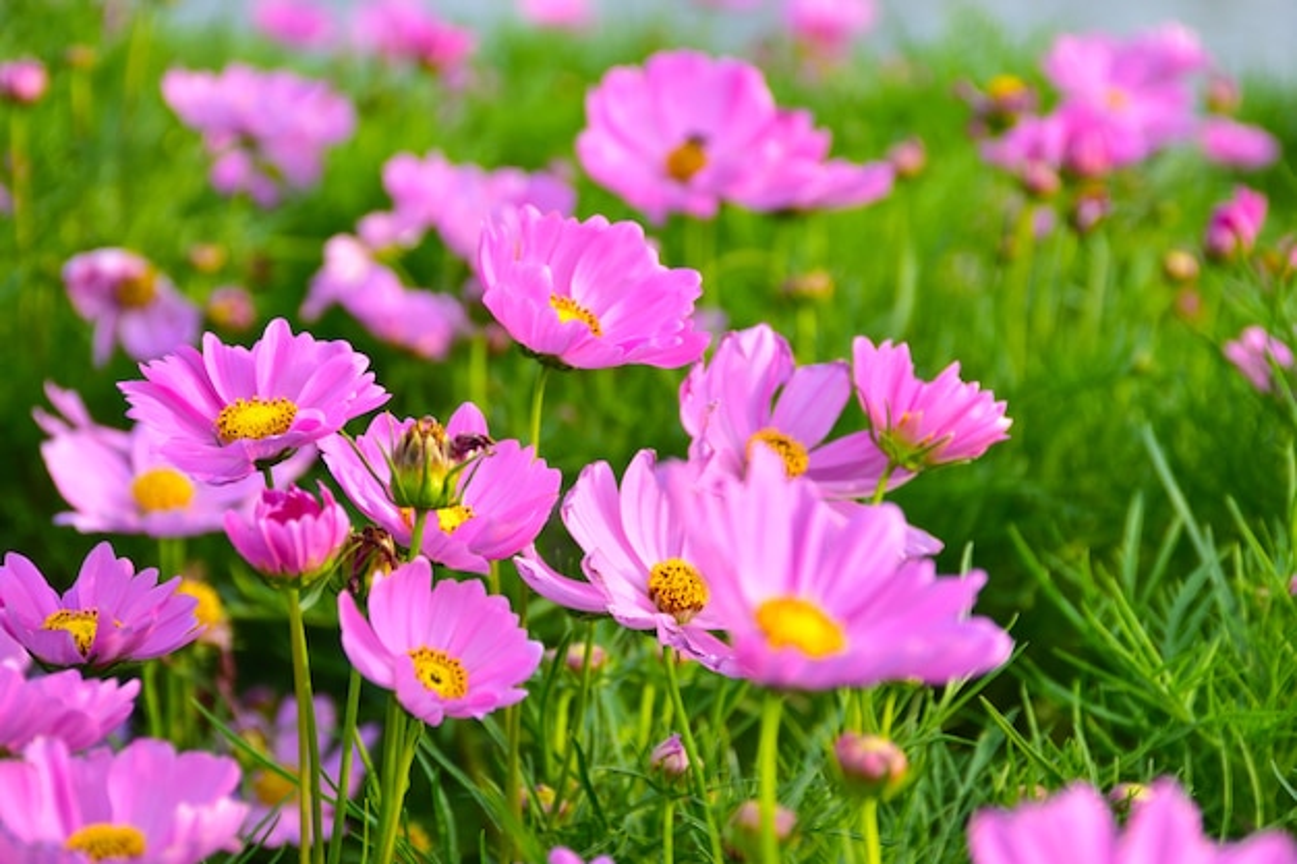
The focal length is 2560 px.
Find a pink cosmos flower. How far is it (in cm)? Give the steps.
Pixel: (827, 587)
Edges: (674, 500), (997, 666)
Apparent span = √((997 - 674)² + (666 - 500)²) = 363 px
True span ≈ 6.6 cm
Depth = focal length × true span / apparent span = 2560 × 6.6 / 363 = 46.5 cm
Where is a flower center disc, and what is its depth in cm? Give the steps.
Pixel: (800, 628)
Edges: (757, 610), (846, 645)
Apparent span = √((846 - 757)² + (645 - 610)²) = 96 px
True span ≈ 1.7 cm
Depth = focal length × true span / apparent span = 2560 × 1.7 / 96 = 45.3 cm
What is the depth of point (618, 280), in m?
0.59
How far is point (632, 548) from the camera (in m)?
0.56
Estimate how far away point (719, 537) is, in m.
0.46
